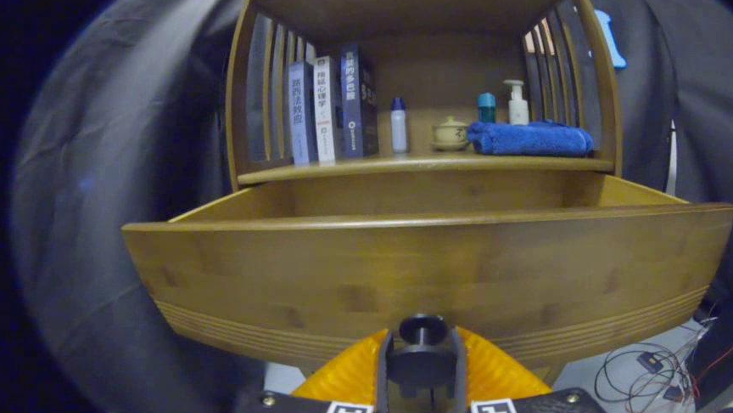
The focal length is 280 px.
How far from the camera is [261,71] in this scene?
28.54 inches

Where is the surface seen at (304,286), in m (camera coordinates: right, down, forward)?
(-0.035, 0.048, 0.142)

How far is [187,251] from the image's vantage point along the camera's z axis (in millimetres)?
158

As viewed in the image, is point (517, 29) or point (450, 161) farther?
point (517, 29)

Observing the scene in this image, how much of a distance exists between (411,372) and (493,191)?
375 mm

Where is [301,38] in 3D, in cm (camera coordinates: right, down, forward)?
(-18.2, -46.1, 54.1)

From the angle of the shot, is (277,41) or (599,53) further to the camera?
(277,41)

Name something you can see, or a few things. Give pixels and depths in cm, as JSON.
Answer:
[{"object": "wooden cabinet drawer", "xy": [426, 265], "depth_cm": 12.5}, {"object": "small white bottle", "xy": [399, 124], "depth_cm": 55.6}, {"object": "pump bottle", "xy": [517, 102], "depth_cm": 50.5}, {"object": "little lidded pot", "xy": [451, 133], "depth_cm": 53.0}, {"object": "folded blue towel", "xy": [529, 138], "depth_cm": 32.9}]

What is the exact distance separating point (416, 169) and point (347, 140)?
0.760 ft

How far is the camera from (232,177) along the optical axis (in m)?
0.384

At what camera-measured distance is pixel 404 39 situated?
0.595m

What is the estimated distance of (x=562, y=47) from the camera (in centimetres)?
33.8

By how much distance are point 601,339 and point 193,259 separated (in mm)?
283

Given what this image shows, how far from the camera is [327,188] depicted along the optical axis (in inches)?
17.84

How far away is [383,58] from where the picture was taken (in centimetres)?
61.8

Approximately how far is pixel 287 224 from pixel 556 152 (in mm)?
372

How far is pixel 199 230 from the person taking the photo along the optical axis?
0.151 m

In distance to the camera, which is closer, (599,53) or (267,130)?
(599,53)
